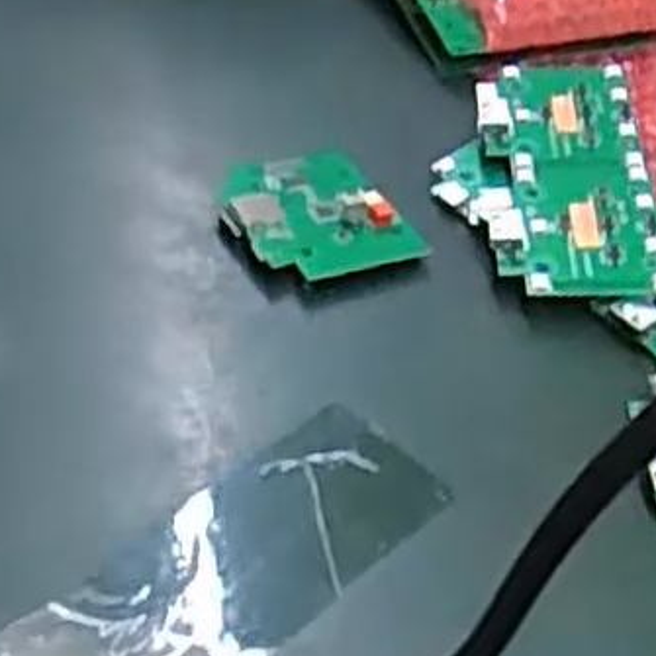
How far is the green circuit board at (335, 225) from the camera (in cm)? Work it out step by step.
Endpoints: (219, 219), (406, 219)
True span ≈ 6.0 cm
Span in the image = 406 - 219 = 187 px
Focal length ≈ 1400 px
Depth = focal length * true span / span in the image = 1400 * 6.0 / 187 = 44.9 cm
